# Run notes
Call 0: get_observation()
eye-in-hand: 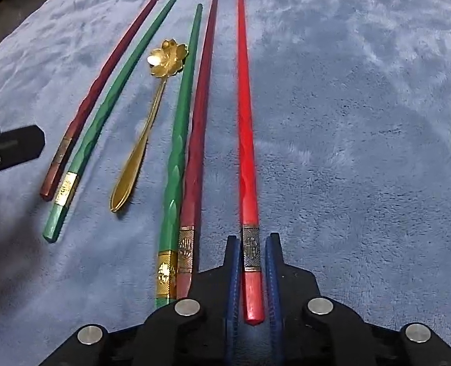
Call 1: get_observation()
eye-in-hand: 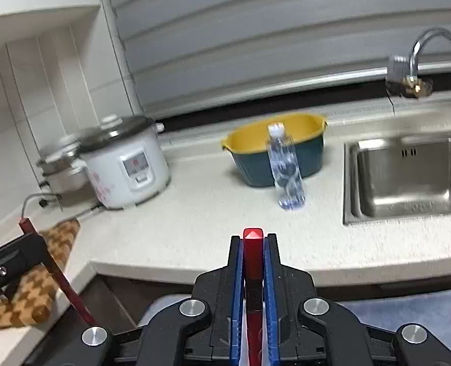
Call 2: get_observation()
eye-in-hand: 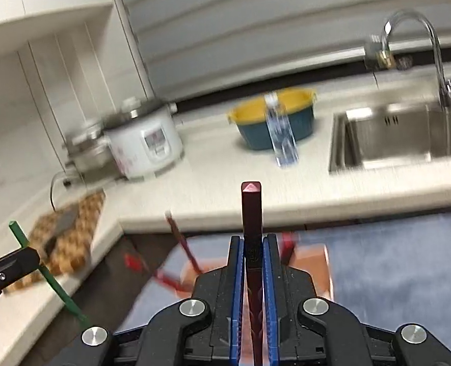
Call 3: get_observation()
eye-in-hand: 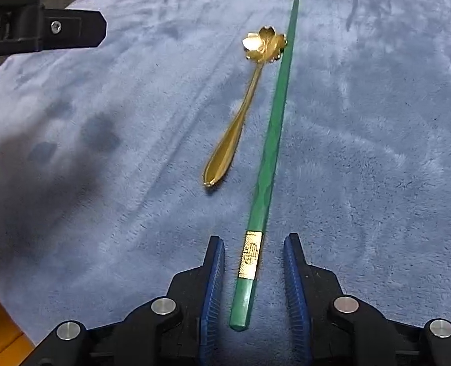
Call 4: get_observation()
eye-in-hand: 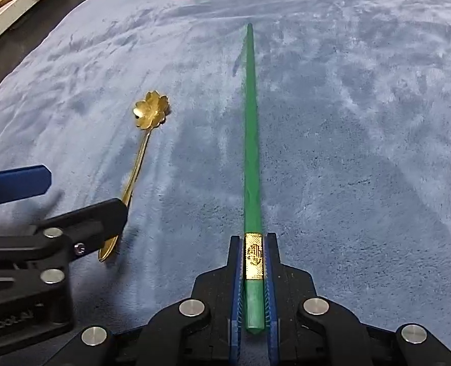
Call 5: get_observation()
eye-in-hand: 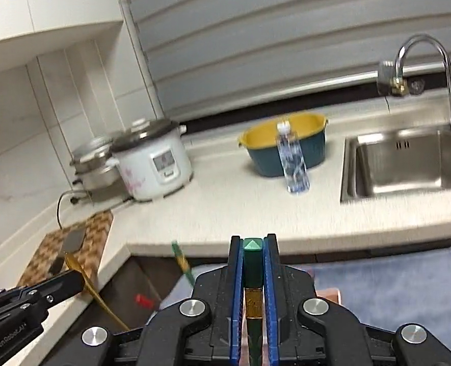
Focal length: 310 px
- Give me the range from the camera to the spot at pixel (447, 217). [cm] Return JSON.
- {"value_cm": 48.8}
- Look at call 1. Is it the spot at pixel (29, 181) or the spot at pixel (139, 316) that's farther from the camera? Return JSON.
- {"value": "spot at pixel (29, 181)"}
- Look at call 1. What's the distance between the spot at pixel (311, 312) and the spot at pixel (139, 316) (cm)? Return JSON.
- {"value_cm": 81.1}
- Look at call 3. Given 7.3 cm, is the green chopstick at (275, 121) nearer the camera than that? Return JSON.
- {"value": false}
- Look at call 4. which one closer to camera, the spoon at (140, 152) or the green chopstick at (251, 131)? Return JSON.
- {"value": "green chopstick"}
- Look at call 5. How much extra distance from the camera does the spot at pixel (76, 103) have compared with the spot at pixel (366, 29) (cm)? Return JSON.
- {"value_cm": 36.5}
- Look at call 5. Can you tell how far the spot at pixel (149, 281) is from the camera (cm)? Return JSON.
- {"value_cm": 90.7}
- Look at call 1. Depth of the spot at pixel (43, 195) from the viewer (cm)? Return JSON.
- {"value_cm": 114.3}
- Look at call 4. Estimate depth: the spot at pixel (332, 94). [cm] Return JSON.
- {"value_cm": 18.7}
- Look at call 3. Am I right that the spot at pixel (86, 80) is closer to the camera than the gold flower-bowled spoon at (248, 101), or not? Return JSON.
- {"value": false}
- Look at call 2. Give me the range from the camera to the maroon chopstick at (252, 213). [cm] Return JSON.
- {"value_cm": 11.0}
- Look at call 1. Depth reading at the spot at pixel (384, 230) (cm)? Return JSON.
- {"value_cm": 49.9}
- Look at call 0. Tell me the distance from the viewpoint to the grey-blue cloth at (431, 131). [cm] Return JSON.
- {"value_cm": 13.4}
